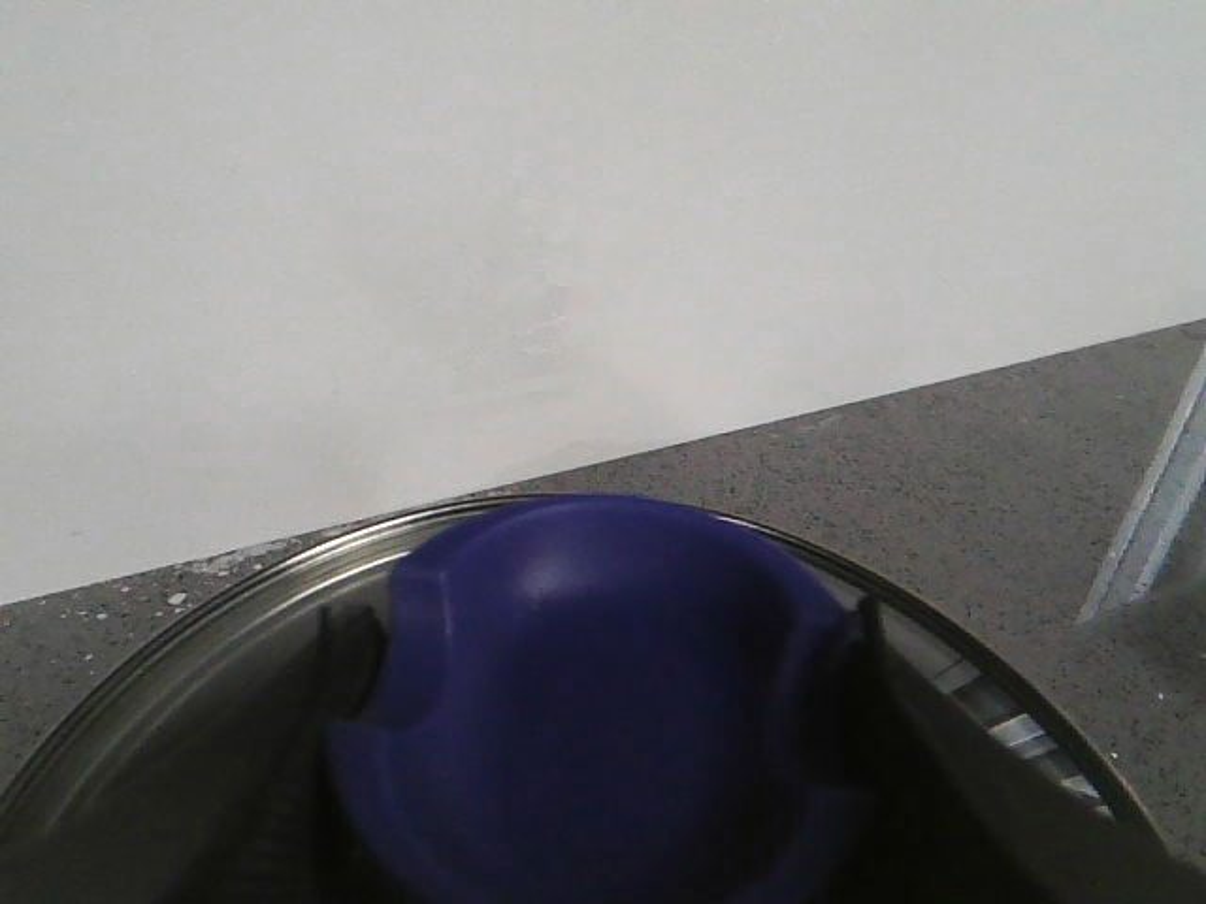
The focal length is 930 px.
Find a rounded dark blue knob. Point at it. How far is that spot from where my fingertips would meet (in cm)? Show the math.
Where the fingertips would meet: at (600, 678), depth ≈ 11.6 cm
Rounded dark blue knob: at (600, 716), depth ≈ 10.7 cm
Ahead = object depth - fingertip depth = 10.7 - 11.6 = -0.9 cm
Right of the fingertips ≈ 0.0 cm
Down from the fingertips ≈ 0.2 cm
Total distance = sqrt(ahead^2 + right^2 + down^2) = sqrt((-0.9)^2 + 0.0^2 + 0.2^2) = 0.9 cm
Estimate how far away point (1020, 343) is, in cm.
52.3
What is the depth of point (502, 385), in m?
0.392
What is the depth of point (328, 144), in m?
0.319
